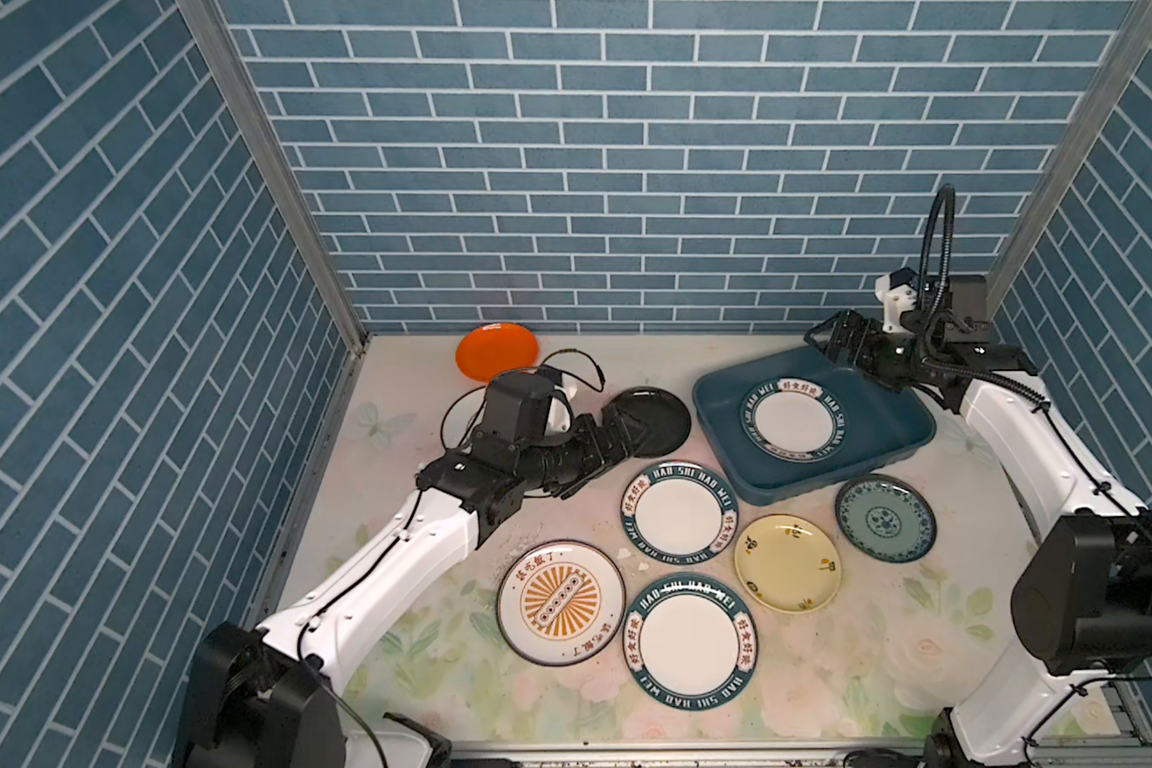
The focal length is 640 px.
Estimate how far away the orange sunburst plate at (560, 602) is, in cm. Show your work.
True span ≈ 18.4 cm
Edge pixels: (514, 556), (606, 647)
Apparent span = sqrt((606 - 514)^2 + (647 - 556)^2) = 129 px
Depth = focal length * true span / apparent span = 640 * 18.4 / 129 = 91.3 cm
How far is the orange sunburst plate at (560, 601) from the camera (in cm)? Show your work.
True span ≈ 17.4 cm
Edge pixels: (514, 647), (606, 555)
Apparent span = sqrt((606 - 514)^2 + (647 - 555)^2) = 130 px
Depth = focal length * true span / apparent span = 640 * 17.4 / 130 = 85.7 cm
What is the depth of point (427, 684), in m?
0.839
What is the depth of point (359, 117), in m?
0.957
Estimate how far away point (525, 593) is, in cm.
91.1
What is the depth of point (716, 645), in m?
0.861
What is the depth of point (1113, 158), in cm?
91.3
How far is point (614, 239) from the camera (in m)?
1.127
